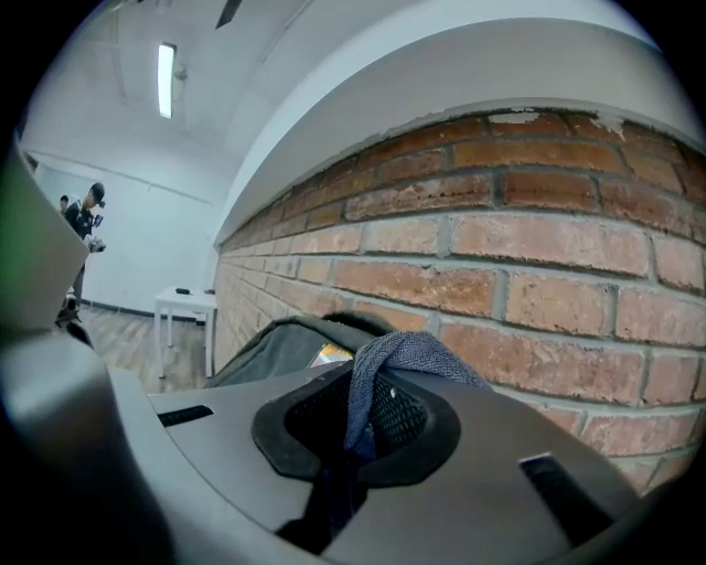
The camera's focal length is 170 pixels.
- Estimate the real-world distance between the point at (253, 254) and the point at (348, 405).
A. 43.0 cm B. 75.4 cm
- B. 75.4 cm
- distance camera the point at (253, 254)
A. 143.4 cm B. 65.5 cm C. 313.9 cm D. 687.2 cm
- B. 65.5 cm
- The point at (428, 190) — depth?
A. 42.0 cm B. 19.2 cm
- B. 19.2 cm
